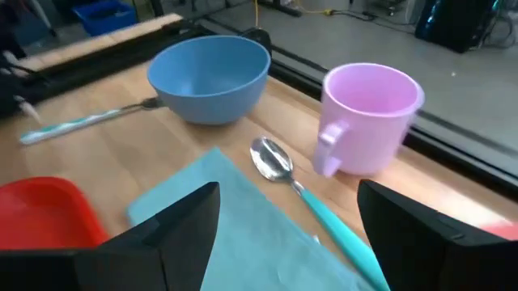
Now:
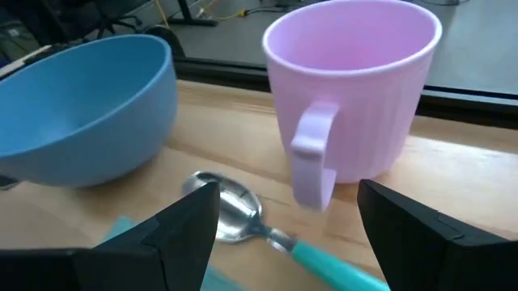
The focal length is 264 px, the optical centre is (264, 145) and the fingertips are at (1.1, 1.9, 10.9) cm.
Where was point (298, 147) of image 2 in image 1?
[322, 138]
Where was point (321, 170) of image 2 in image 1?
[331, 152]
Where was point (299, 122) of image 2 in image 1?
[327, 126]
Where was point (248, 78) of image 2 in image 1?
[309, 87]
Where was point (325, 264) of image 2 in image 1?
[317, 205]
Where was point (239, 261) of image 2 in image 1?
[271, 190]
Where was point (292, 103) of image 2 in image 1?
[329, 116]
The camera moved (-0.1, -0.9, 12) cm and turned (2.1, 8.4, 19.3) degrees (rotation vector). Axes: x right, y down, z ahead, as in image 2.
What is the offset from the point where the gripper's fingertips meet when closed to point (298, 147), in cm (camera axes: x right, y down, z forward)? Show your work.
Match in image 1: (322, 138)
Lens distortion: small
With the camera's turn undone = (322, 138) rotated by (-2.1, -8.4, -19.3) degrees = (279, 136)
Disparity in x = 279 - 298 = -19 px
Pixels from centre = 279 - 264 = 15 px
Depth = (focal length * move right - pixels from centre * move ahead) / disparity = (264 * (-0.1) - 15 * 12) / (-19) = (-26.4 - 180) / (-19) = -206.4 / (-19) = 10.9 cm
Right of the camera = (x - centre x) * depth / focal length = (298 - 264) * 10.9 / 264 = 1.4 cm
Down from the camera = (y - centre y) * depth / focal length = (147 - 145) * 10.9 / 264 = 0.1 cm
From the fingertips = (right, down, depth) - fingertips = (1.4, 0.1, 10.9) - (1.1, 1.9, 10.9) = (0.3, -1.8, 0.0) cm
Would the fingertips close on that exact spot? maybe
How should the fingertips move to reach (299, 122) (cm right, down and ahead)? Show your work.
Match in image 1: (327, 126)
Lens distortion: small
With the camera's turn undone = (327, 126) rotated by (-2.1, -8.4, -19.3) degrees = (280, 123)
Disparity in x = 280 - 299 = -19 px
Pixels from centre = 280 - 264 = 16 px
Depth = (focal length * move right - pixels from centre * move ahead) / disparity = (264 * (-0.1) - 16 * 12) / (-19) = (-26.4 - 192) / (-19) = -218.4 / (-19) = 11.5 cm
Right of the camera = (x - centre x) * depth / focal length = (299 - 264) * 11.5 / 264 = 1.5 cm
Down from the camera = (y - centre y) * depth / focal length = (122 - 145) * 11.5 / 264 = -1.0 cm
From the fingertips = (right, down, depth) - fingertips = (1.5, -1.0, 11.5) - (1.1, 1.9, 10.9) = (0.4, -2.9, 0.6) cm
Would the fingertips close on that exact spot? no
